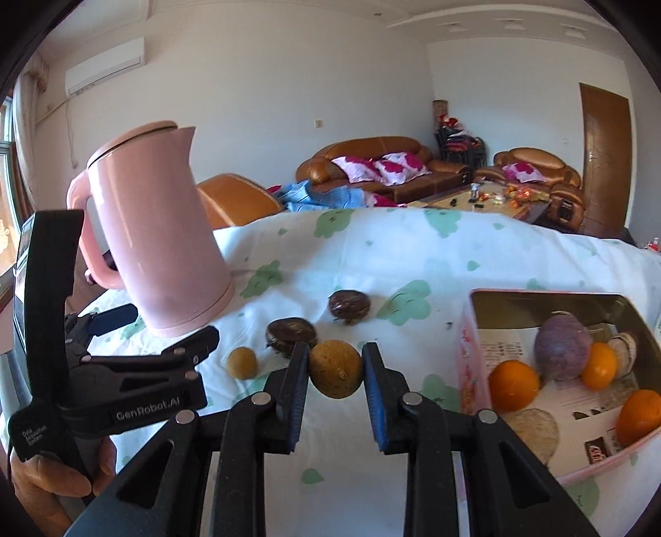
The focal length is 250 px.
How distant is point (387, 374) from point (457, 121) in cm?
448.3

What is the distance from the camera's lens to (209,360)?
0.21 m

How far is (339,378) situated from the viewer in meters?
0.10

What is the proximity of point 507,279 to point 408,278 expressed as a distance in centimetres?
11.1

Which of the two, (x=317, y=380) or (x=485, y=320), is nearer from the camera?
(x=317, y=380)

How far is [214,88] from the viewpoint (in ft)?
5.41

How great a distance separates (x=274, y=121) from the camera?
7.038 ft

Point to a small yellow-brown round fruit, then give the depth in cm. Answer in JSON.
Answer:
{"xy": [337, 370], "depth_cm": 10.6}

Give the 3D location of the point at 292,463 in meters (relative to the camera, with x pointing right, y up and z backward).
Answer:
(-0.025, -0.112, -0.129)

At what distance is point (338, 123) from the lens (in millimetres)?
2560

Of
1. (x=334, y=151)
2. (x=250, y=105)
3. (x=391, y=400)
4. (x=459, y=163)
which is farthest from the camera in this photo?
(x=459, y=163)

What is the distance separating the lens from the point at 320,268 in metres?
0.30

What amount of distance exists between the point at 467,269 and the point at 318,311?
165mm

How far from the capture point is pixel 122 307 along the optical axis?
0.17m

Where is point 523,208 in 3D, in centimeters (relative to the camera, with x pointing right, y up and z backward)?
(133.1, 53.1, -135.2)

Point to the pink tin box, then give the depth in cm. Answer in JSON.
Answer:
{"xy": [465, 359], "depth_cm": 15.4}

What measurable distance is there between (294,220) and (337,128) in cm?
284.4

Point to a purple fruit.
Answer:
(562, 345)

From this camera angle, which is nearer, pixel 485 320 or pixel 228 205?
pixel 485 320

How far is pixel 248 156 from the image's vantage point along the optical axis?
2.15 m
